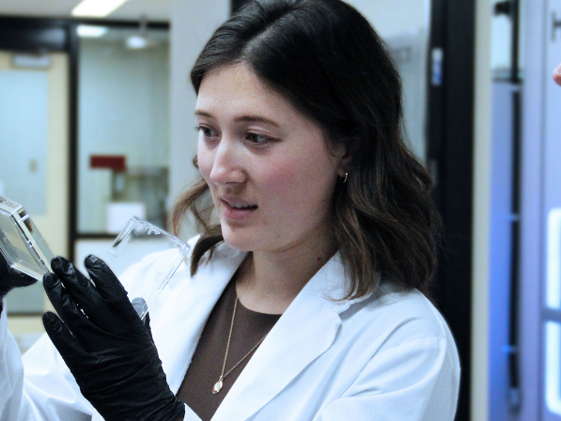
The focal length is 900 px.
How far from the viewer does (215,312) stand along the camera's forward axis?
5.03 feet

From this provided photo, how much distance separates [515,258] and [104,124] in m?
6.75

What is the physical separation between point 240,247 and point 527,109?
240cm

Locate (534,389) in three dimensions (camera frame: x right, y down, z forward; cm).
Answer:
(102, 72, 357)

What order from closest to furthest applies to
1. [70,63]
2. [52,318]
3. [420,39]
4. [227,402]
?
[52,318]
[227,402]
[420,39]
[70,63]

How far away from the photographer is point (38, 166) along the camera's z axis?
9.55 metres

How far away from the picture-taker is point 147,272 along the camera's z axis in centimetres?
157

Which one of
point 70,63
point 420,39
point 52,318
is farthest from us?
point 70,63

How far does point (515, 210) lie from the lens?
3.54m

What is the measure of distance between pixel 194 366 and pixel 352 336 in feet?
0.90

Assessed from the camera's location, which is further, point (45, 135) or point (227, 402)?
point (45, 135)

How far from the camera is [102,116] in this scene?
9.60 metres

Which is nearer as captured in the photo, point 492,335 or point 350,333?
point 350,333

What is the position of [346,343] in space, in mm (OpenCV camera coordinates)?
(99, 198, 1344)

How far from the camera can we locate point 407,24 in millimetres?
3379

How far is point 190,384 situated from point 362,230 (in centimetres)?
36

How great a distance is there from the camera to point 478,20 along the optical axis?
10.6 ft

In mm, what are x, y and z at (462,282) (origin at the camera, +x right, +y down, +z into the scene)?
(661, 262, 3221)

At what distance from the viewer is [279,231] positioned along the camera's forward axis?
54.3 inches

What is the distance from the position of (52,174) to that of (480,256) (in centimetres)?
713

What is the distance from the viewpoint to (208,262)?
1597mm

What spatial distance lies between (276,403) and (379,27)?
8.41 ft

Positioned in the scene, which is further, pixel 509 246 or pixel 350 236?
pixel 509 246
